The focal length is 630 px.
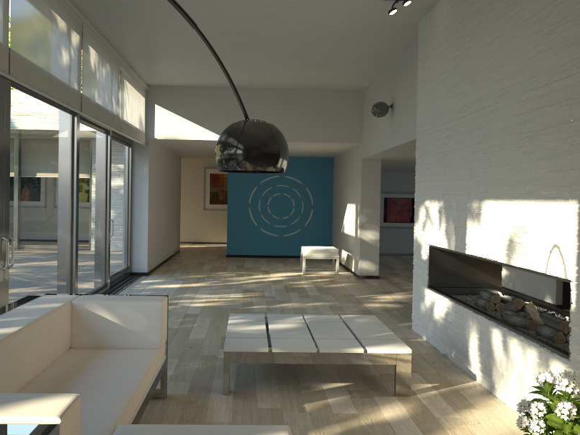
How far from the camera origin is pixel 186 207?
1736 centimetres

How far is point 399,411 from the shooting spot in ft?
12.6

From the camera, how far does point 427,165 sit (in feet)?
19.4

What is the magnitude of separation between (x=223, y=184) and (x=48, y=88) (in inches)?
480

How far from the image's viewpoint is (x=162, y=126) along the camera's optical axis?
33.1ft

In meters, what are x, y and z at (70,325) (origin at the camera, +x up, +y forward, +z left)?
(-0.63, 3.67, 1.28)

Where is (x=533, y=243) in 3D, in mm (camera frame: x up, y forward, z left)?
(-148, 3700, -1402)

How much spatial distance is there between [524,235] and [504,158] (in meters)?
0.58

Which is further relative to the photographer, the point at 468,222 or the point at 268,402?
the point at 468,222

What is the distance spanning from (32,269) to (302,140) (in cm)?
586

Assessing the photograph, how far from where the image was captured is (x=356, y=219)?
10739 millimetres

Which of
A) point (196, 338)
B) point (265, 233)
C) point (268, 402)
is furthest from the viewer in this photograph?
point (265, 233)

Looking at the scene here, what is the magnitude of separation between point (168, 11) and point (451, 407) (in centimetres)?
434

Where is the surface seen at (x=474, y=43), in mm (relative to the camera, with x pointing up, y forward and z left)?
(1288, 4710, -1363)

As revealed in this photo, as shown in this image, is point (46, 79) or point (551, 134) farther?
point (46, 79)

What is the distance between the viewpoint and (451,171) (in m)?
5.21

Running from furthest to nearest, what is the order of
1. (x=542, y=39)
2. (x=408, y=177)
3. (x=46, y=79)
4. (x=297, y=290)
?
(x=408, y=177), (x=297, y=290), (x=46, y=79), (x=542, y=39)

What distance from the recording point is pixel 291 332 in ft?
15.1

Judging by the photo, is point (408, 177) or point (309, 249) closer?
point (309, 249)

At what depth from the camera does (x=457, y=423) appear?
12.0 feet

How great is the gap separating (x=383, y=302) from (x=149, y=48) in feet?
13.9

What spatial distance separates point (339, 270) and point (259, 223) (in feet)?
9.00

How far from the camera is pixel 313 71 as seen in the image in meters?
8.80
